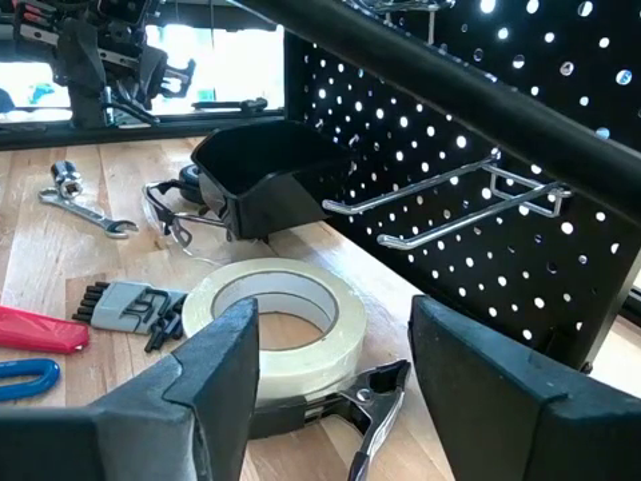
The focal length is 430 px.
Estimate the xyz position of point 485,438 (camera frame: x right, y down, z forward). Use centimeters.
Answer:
(2.7, 3.3, 7.2)

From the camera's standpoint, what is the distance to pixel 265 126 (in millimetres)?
384

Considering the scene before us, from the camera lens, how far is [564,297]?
25.8 centimetres

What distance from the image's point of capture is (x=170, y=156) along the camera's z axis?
1.977 ft

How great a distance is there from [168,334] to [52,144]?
46.3 cm

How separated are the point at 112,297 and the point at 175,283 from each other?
54 mm

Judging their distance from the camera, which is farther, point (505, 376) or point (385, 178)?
point (385, 178)

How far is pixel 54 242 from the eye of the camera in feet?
1.26

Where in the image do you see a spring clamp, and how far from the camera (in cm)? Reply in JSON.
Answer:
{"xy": [370, 389], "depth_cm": 25.8}

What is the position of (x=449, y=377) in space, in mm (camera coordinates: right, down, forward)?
(25, 26, 84)

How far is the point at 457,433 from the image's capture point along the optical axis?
8.2cm

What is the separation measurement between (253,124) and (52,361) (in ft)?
0.79

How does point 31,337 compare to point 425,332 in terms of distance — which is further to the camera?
point 31,337

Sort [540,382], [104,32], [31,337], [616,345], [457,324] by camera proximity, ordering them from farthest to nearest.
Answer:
[104,32], [616,345], [31,337], [457,324], [540,382]

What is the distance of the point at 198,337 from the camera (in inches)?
3.18

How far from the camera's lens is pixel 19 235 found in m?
0.39

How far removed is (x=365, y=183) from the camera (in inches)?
14.39

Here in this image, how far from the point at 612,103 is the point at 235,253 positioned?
295 mm
